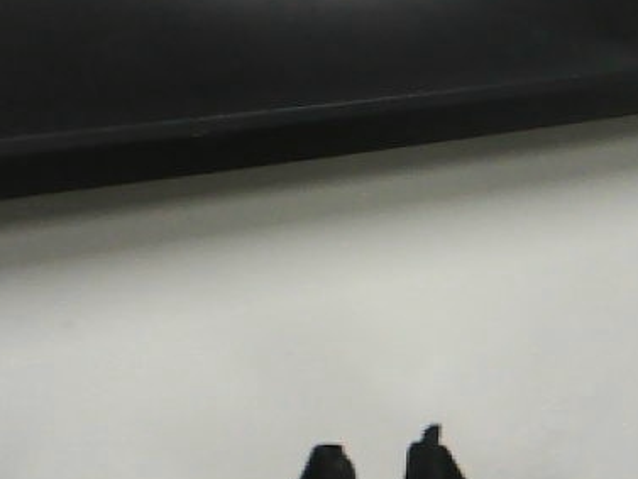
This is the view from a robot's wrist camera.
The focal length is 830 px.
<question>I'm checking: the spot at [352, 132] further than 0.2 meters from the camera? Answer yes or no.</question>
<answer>yes</answer>
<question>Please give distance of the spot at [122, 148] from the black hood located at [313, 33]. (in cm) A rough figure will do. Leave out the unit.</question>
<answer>10</answer>
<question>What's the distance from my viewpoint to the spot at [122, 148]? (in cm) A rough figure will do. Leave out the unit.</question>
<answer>31</answer>
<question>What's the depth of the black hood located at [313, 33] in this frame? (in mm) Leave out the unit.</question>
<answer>354</answer>
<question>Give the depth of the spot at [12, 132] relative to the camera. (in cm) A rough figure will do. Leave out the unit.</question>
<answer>31</answer>
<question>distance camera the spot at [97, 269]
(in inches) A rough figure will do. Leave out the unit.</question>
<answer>15</answer>
